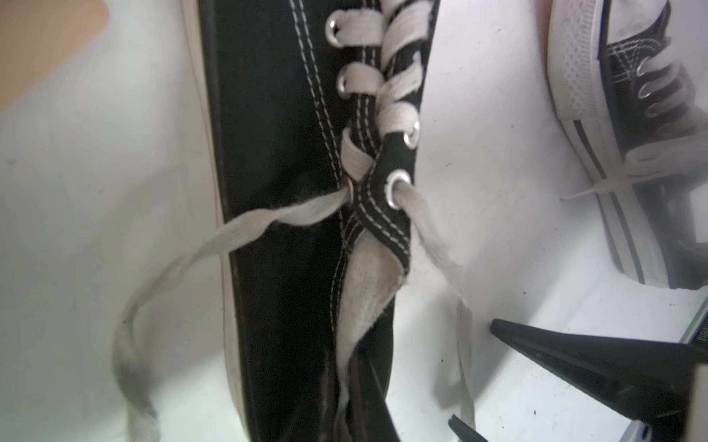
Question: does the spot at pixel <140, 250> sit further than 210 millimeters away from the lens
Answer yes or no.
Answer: No

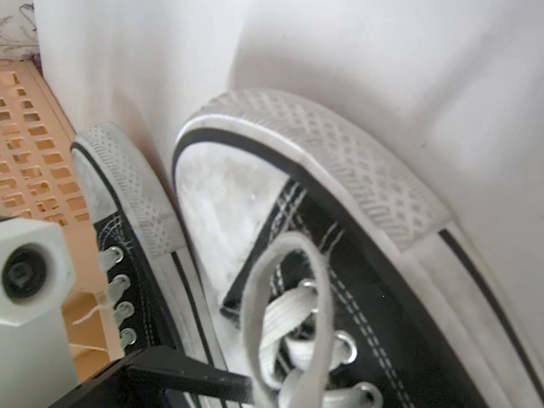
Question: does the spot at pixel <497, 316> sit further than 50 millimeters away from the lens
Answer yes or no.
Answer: Yes

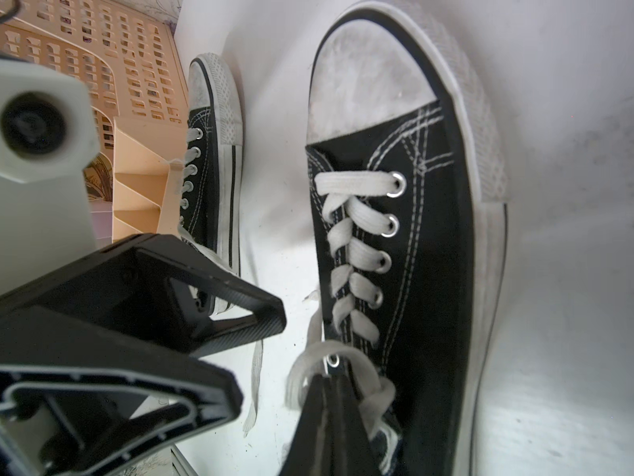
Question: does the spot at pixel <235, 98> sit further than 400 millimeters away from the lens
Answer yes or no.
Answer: No

